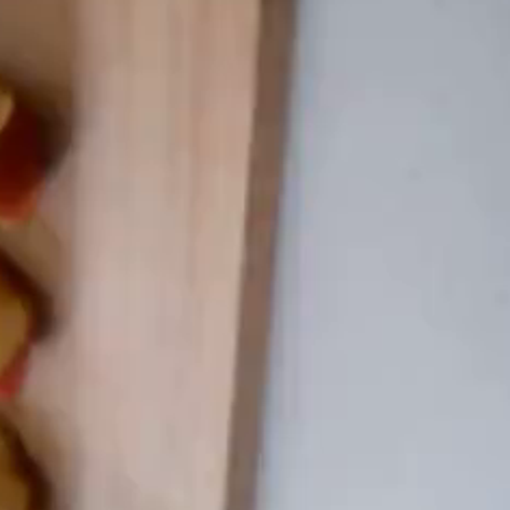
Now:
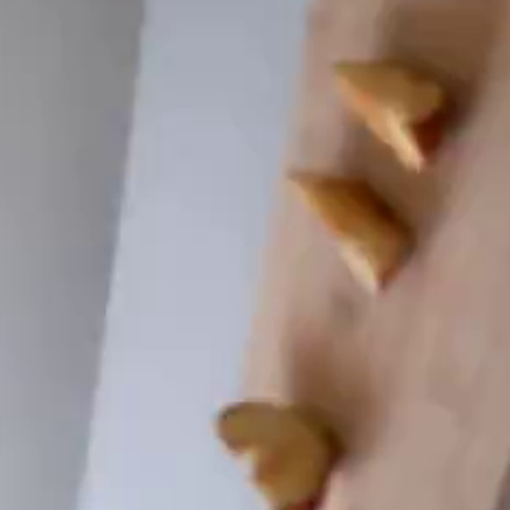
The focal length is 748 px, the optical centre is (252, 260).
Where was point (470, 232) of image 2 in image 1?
[110, 294]
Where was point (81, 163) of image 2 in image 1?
out of view
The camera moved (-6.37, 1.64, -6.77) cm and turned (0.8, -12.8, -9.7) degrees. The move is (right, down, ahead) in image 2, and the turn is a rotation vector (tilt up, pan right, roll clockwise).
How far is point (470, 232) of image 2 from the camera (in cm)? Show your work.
Same point in image 1: (110, 294)
Lens distortion: small
With the camera's turn undone = (110, 294) rotated by (-0.8, 12.8, 9.7) degrees = (273, 294)
Parallax in x = 273 − 470 = -197 px
Pixels from centre = 273 − 252 = 21 px
Depth = (focal length × move right − pixels from centre × move ahead) ÷ parallax = (748 × (-6.37) − 21 × (-6.77)) ÷ (-197) = (-4764.76 − (-142.17)) ÷ (-197) = -4622.59 ÷ (-197) = 23.5 cm
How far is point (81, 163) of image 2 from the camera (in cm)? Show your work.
Same point in image 1: out of view, so can't triangulate
Estimated depth ≈ 49.2 cm
